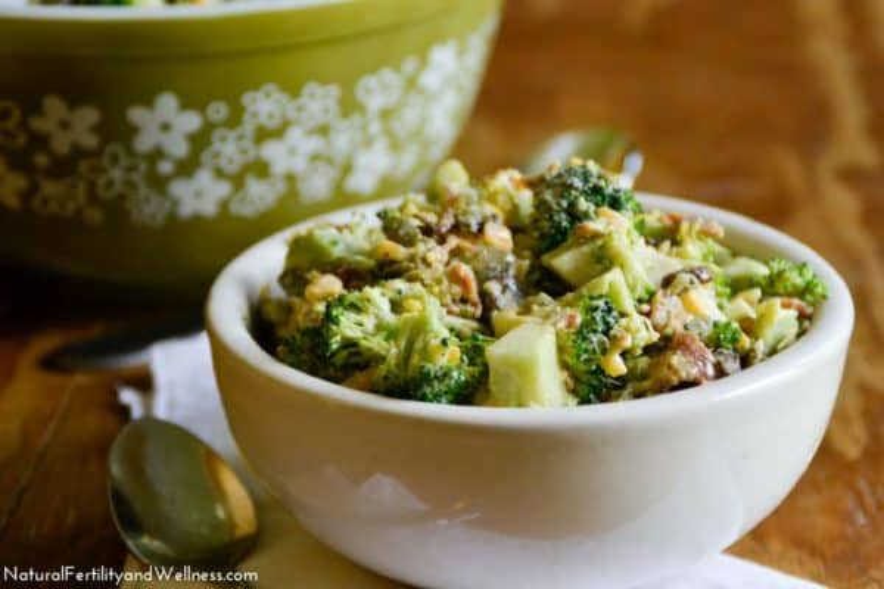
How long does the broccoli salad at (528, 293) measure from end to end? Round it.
~5 in
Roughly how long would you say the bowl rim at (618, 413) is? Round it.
~5 in
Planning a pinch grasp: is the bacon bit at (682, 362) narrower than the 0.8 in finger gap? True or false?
True
